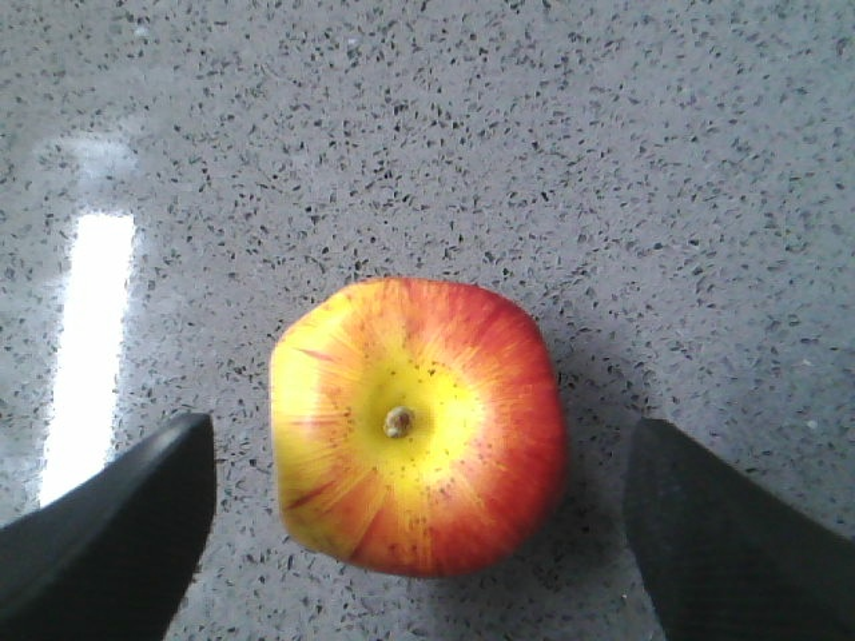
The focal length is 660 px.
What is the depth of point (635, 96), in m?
0.214
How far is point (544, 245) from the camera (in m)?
0.204
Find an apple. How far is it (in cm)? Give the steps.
Pixel: (420, 434)
Edge pixels: (418, 278), (418, 576)
Apparent span = 576 − 278 = 298 px
Actual span ≈ 5.9 cm
Depth = focal length × actual span ÷ apparent span = 660 × 5.9 ÷ 298 = 13.1 cm
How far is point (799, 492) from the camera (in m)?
0.188
